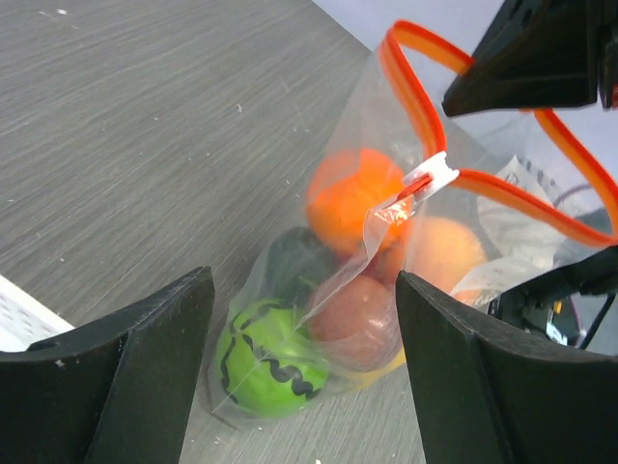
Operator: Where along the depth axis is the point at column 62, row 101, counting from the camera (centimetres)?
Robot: 35.6 cm or so.
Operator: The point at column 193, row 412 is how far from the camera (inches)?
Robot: 11.0 in.
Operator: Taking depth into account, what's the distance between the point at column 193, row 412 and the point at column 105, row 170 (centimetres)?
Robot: Around 22.2 cm.
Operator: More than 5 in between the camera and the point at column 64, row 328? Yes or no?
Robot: Yes.
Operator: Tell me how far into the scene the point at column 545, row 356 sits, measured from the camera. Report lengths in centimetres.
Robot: Maybe 6.5 cm.
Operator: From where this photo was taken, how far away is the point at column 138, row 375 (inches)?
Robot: It's about 3.3 in away.
